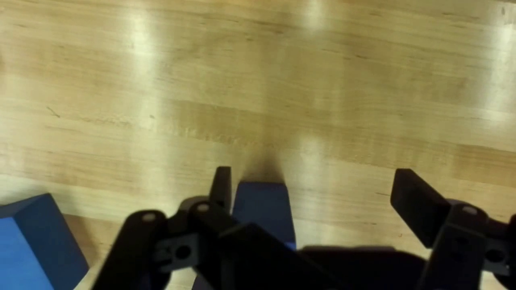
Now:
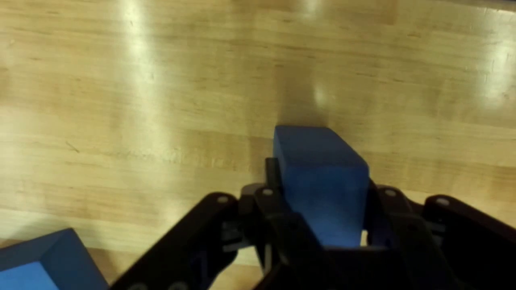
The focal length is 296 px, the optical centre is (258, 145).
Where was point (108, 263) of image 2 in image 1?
[82, 230]
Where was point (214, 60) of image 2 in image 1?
[188, 32]
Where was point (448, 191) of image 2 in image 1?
[412, 168]
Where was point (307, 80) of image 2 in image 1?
[275, 53]
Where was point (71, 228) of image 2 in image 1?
[49, 194]
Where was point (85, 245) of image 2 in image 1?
[61, 211]
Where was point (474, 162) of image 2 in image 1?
[436, 140]
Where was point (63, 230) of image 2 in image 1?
[40, 195]
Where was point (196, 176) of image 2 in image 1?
[169, 145]
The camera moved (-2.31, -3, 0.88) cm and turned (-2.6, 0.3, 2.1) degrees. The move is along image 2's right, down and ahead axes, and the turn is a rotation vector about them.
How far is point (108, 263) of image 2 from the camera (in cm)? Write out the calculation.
Same point in image 1: (82, 230)
Lens distortion: small
Without the rotation = (82, 230) rotated by (2.6, -0.3, -2.1) degrees = (85, 222)
Disparity in y = 222 - 263 = -41 px
Pixels from centre = 222 - 145 = 77 px
Depth = (focal length * move down - pixels from centre * move ahead) / disparity = (296 * (-3) - 77 * 0.88) / (-41) = (-888 - 67.76) / (-41) = -955.76 / (-41) = 23.3 cm
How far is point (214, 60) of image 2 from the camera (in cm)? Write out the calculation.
Same point in image 1: (188, 32)
Lens distortion: small
Without the rotation = (188, 32) rotated by (2.6, -0.3, -2.1) degrees = (181, 19)
Disparity in y = 19 - 60 = -41 px
Pixels from centre = 19 - 145 = -126 px
Depth = (focal length * move down - pixels from centre * move ahead) / disparity = (296 * (-3) - (-126) * 0.88) / (-41) = (-888 - (-110.88)) / (-41) = -777.12 / (-41) = 19.0 cm
